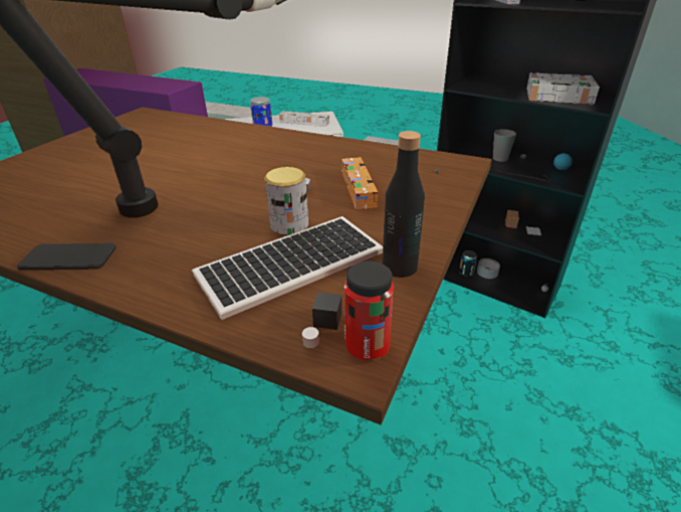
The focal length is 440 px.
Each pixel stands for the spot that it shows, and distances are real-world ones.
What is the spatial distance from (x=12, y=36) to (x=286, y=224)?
50.8cm

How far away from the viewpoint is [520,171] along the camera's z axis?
1.81 m

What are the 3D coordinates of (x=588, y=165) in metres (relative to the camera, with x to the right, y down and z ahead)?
(1.022, -0.374, 1.832)

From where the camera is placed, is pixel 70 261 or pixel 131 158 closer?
pixel 70 261

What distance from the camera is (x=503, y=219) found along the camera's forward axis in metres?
2.08

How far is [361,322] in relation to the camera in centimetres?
54.5

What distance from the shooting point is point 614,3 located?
4.805ft

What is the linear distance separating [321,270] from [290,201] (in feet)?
0.49

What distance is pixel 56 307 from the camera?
2.09 m

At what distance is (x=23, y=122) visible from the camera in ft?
7.41

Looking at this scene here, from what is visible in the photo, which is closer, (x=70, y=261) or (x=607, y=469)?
(x=70, y=261)

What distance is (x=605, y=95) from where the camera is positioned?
1.64m

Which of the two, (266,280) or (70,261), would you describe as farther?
(70,261)

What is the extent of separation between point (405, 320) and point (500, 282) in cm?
168.1

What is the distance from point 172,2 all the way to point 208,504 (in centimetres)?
133.6

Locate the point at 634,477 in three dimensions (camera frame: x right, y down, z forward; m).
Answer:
(0.913, 0.686, 1.411)

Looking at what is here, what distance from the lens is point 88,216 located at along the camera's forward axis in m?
0.91
